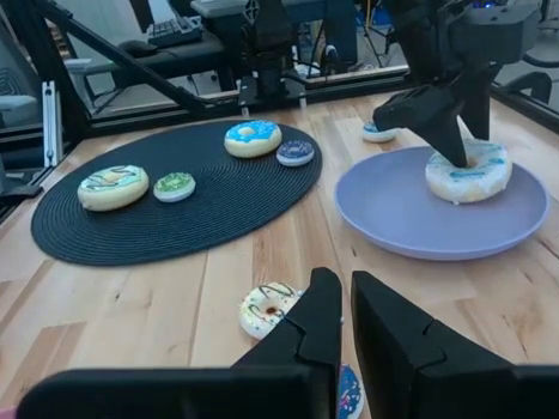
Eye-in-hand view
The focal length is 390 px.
Q: To slip past the lavender plate @ (424,228) without contact, should the gripper travel along the right or left part of the frame?
A: left
Q: If this photo were cut into a left photo and a right photo, which one, left or right, would the lavender plate @ (424,228) mostly fit into?
A: right
